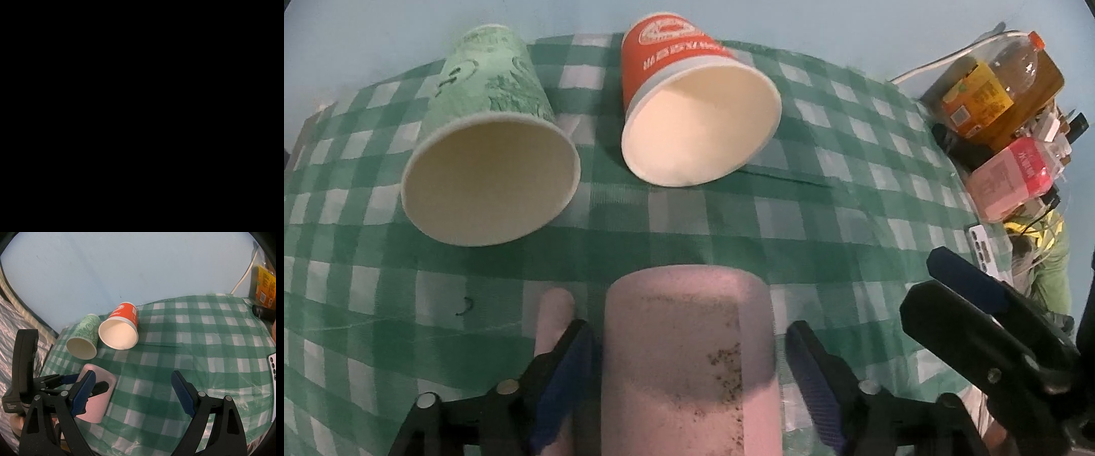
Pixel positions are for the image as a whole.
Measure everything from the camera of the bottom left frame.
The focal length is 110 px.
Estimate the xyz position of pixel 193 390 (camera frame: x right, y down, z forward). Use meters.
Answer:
(0.049, 0.039, 0.073)

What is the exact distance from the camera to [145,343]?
0.244m

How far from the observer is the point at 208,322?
0.677ft

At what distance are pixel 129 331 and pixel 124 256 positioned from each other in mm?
207

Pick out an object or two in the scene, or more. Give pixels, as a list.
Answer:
- phone [273,370]

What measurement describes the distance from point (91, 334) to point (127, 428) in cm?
22.9

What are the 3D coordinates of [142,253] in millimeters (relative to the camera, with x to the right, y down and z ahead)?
(21, -233, 200)

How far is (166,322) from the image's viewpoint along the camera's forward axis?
25.7 centimetres

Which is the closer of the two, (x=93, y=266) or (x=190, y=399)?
(x=190, y=399)

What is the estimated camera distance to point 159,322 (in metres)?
0.266

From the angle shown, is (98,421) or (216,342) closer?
(98,421)

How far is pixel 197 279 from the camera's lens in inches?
8.88

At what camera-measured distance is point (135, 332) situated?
22.1 centimetres

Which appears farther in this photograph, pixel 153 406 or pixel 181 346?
pixel 181 346

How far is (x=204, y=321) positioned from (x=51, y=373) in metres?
0.554

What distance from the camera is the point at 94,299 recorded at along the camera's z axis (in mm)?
350

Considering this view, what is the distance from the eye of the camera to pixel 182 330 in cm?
22.5

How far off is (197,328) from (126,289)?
0.237 m
